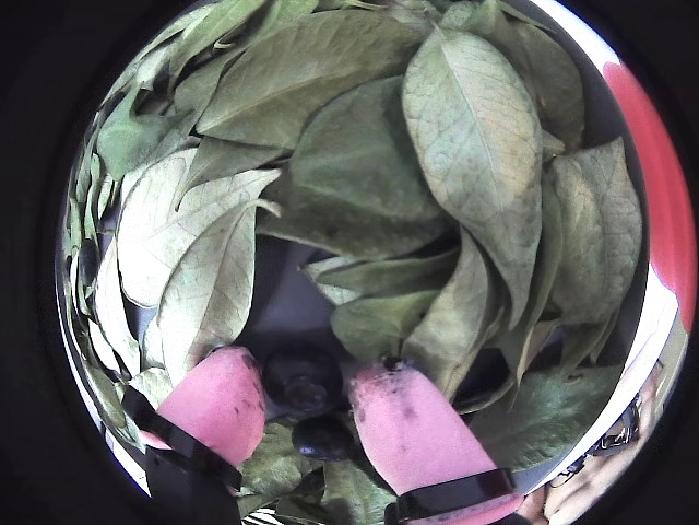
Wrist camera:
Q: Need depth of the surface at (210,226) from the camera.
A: 10.2 cm
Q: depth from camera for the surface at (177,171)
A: 10.4 cm
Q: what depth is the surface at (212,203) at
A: 10.2 cm
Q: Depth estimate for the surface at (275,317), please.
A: 10.3 cm
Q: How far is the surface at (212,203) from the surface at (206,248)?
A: 1.2 cm
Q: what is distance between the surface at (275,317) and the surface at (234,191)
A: 3.6 cm
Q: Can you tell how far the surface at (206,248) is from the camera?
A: 10.2 cm
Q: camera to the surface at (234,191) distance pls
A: 10.2 cm
